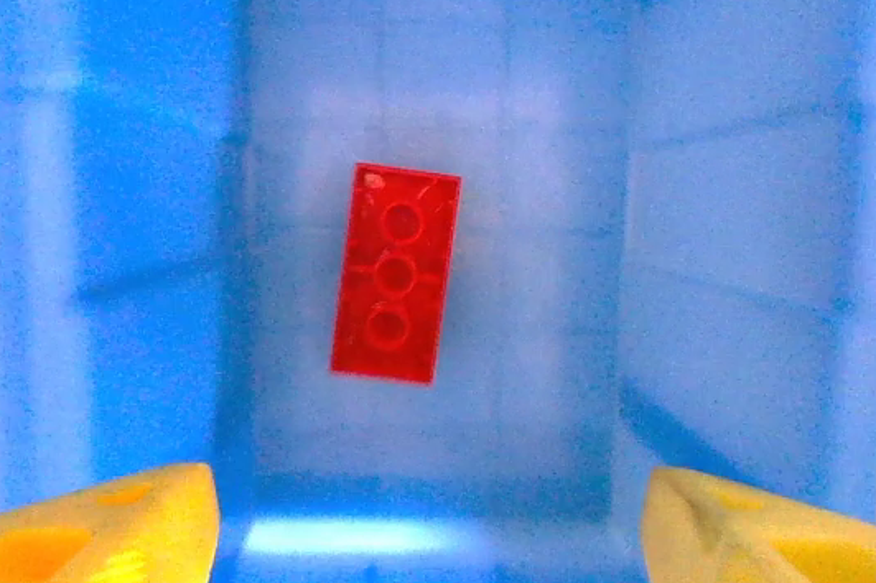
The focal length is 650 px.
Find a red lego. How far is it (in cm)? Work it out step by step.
Location: (402, 208)
Edges: (382, 375), (408, 170)
Apparent span = √((408 - 382)² + (375 - 170)²) = 207 px
Real span ≈ 6.3 cm
Distance from the camera = focal length · real span / apparent span = 650 · 6.3 / 207 = 19.8 cm
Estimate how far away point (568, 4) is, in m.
0.21
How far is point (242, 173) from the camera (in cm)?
21.1
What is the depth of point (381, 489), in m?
0.23
